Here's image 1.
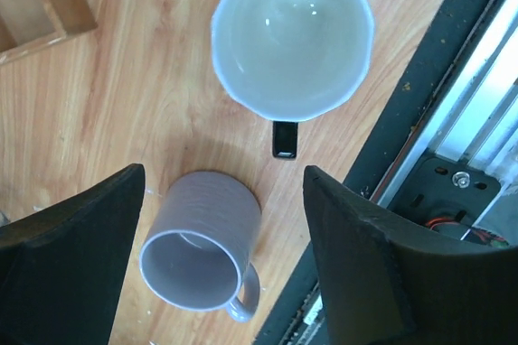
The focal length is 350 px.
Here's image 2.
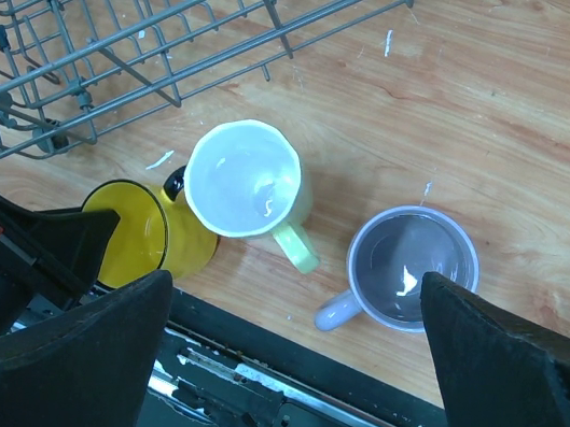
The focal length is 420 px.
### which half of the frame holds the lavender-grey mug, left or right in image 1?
left

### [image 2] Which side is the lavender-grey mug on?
right

